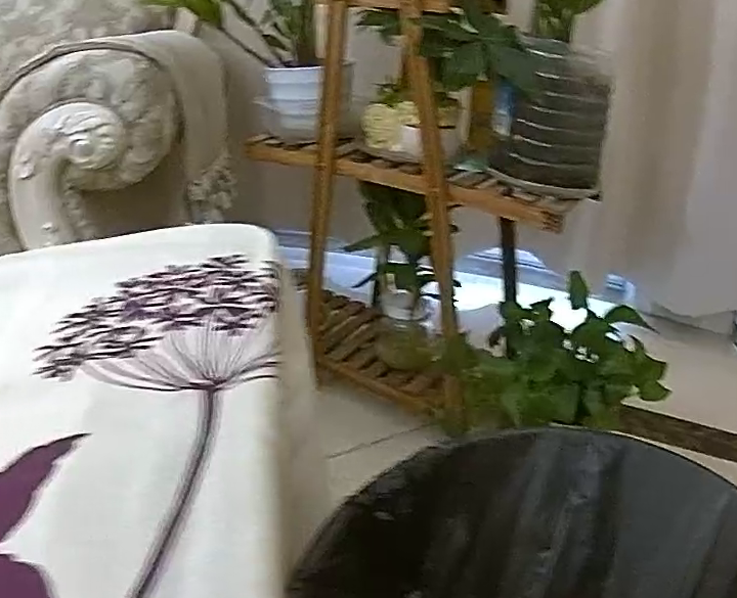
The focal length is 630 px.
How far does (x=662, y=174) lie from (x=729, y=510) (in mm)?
1267

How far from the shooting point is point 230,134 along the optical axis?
153.7 centimetres

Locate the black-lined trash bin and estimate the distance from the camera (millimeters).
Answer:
(565, 496), 316 millimeters

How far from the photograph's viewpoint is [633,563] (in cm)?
29.4

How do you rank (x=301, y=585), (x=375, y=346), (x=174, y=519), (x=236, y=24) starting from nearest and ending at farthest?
1. (x=174, y=519)
2. (x=301, y=585)
3. (x=236, y=24)
4. (x=375, y=346)

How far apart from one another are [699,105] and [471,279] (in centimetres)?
68.8

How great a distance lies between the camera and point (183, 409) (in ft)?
0.745

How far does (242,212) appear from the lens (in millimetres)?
1691

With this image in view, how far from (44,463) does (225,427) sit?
70 mm

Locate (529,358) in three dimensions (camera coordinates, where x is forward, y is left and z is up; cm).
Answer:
(93.8, -24.6, -8.3)

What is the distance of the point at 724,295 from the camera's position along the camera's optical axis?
1.432 metres

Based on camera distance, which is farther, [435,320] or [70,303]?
[435,320]

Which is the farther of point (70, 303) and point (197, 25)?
point (197, 25)

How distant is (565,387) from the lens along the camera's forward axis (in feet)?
2.905

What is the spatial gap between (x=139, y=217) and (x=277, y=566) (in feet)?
3.072

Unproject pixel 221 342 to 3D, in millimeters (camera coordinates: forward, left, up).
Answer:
(269, 64, -18)

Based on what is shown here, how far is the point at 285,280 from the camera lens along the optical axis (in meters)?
0.349

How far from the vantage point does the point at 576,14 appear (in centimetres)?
76.4
